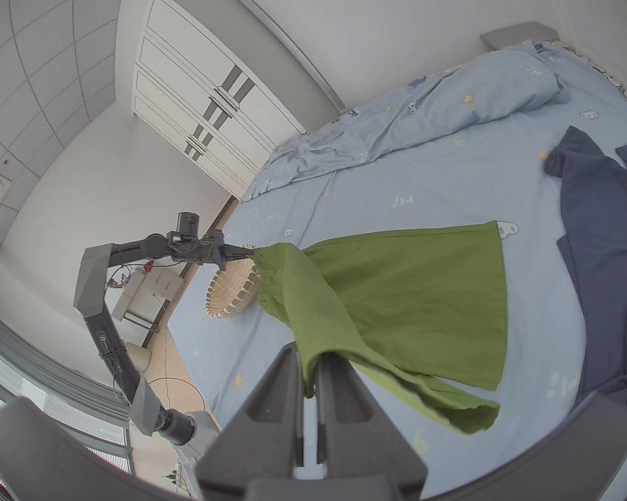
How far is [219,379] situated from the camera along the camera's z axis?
51.7cm

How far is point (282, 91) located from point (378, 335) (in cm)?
147.5

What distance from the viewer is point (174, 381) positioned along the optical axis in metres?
1.749

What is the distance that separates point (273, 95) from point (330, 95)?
22.60 inches

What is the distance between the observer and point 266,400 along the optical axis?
0.192 ft

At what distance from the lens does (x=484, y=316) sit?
236 mm

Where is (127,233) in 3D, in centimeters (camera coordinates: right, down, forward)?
(-280.6, -21.5, 244.8)

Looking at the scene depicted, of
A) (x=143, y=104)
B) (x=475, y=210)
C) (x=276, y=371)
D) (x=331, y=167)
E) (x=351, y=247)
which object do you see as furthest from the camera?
(x=143, y=104)

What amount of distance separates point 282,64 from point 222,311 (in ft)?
5.229

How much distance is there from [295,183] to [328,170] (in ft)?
0.722

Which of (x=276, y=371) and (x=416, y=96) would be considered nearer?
(x=276, y=371)

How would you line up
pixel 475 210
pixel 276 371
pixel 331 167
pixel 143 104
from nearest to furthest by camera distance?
pixel 276 371, pixel 475 210, pixel 331 167, pixel 143 104

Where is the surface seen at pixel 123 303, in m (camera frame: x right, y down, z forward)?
(-2.803, 0.834, 2.341)

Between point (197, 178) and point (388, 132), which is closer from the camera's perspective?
point (388, 132)

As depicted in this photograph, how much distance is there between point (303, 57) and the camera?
3.907 ft

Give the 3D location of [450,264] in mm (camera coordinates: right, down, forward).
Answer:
(226, 25, 309)

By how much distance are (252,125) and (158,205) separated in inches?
94.83

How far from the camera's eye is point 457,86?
0.430 m

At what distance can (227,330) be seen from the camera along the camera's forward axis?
62.6 cm

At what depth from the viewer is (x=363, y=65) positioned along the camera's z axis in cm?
112.6

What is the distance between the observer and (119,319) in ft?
7.443

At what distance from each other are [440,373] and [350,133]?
2.623 feet

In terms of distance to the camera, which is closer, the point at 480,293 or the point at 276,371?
the point at 276,371
